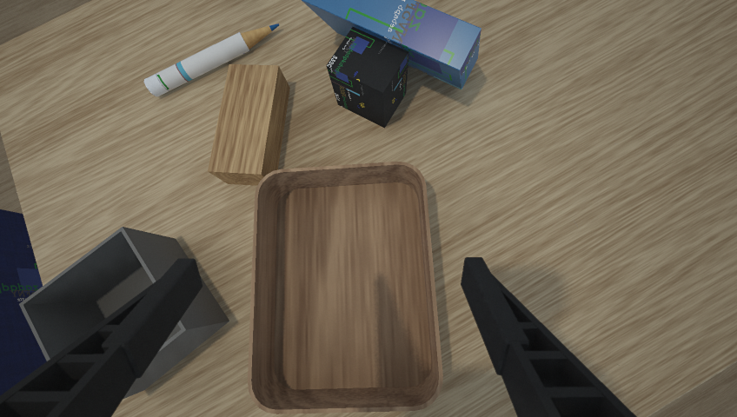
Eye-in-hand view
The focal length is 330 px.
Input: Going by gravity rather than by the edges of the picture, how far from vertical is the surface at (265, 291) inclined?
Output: about 0°
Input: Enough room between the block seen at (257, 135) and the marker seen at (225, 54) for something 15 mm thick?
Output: yep
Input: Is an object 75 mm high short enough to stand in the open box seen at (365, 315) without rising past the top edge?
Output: nope
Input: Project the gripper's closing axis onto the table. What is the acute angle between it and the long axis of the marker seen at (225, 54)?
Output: about 28°
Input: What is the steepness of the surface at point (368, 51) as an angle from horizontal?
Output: about 0°
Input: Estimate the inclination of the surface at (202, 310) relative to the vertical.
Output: about 0°
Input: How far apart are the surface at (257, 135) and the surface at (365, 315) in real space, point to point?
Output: about 176 mm
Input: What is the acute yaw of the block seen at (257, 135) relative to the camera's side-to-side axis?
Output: about 85°
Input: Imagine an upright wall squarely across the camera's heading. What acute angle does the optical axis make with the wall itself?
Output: about 14°
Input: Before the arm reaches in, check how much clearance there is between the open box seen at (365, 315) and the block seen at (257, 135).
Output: about 10 mm
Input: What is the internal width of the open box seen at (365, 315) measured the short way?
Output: about 126 mm
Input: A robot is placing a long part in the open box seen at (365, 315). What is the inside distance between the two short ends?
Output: about 167 mm
